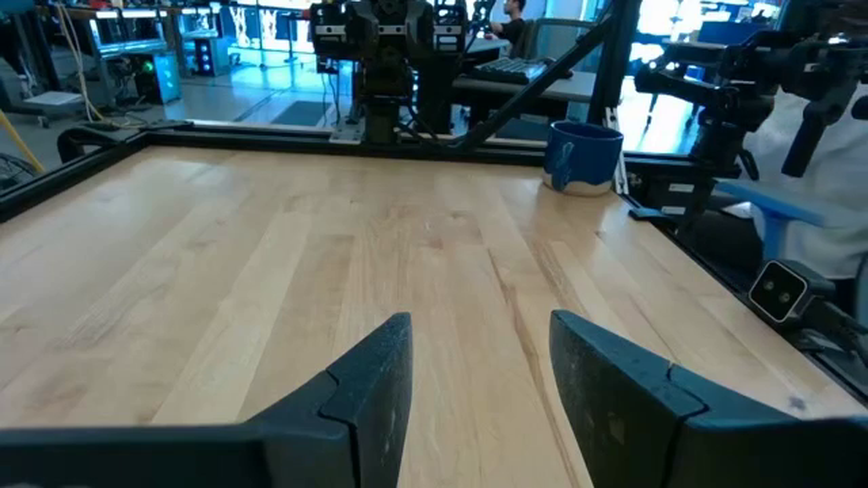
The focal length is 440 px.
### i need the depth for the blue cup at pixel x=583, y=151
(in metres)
Approx. 0.598 m

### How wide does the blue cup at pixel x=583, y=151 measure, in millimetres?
Approx. 99 mm

